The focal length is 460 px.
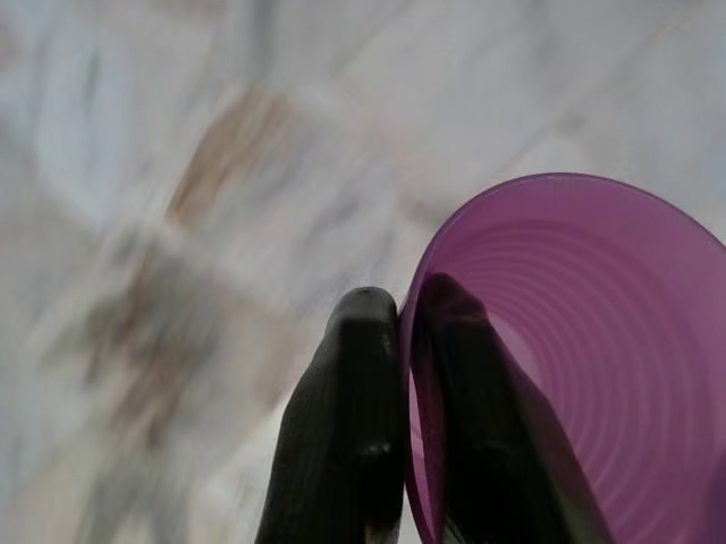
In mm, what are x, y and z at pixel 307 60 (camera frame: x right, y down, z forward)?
(-108, -387, 837)

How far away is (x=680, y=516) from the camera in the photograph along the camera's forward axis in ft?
0.332

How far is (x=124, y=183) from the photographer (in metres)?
0.875

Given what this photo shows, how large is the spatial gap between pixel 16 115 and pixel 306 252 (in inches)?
27.51

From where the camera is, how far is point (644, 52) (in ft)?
2.595

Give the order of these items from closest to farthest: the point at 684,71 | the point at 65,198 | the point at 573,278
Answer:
the point at 573,278 → the point at 684,71 → the point at 65,198

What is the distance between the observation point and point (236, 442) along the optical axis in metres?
0.798

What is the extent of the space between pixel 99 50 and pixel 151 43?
11.8 centimetres

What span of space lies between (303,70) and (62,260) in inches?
23.04

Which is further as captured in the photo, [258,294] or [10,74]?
[10,74]

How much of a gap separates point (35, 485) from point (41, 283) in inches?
14.82

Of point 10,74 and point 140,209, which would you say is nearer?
point 140,209

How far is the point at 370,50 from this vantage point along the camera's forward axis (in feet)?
2.707

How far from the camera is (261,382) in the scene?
80.0 centimetres

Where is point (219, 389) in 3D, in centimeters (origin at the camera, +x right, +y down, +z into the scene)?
(-26.1, 20.5, 81.4)

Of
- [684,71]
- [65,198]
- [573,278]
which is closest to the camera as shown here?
[573,278]

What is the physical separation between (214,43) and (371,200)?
0.436 meters

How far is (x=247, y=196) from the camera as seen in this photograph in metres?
0.828

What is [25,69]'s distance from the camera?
3.124 ft

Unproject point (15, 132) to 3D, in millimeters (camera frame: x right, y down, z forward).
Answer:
(-722, -290, 940)

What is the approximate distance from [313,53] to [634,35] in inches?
22.16

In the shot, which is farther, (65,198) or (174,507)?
(65,198)

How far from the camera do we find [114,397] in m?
0.844
